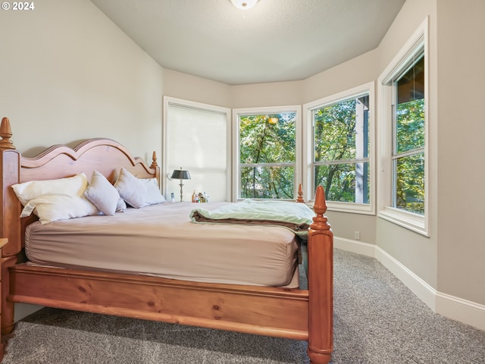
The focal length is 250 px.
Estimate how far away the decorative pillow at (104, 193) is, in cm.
198.0
